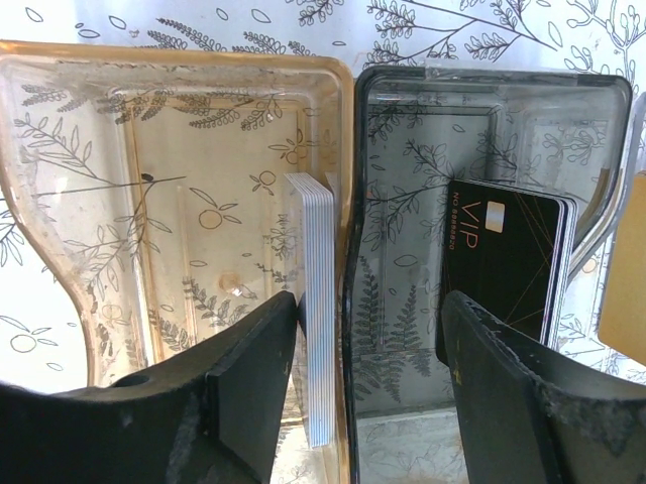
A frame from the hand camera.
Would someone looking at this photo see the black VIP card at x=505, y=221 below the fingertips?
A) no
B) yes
A) no

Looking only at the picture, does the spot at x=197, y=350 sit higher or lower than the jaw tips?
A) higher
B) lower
B) lower

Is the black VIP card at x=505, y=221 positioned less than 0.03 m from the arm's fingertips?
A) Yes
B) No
B) No

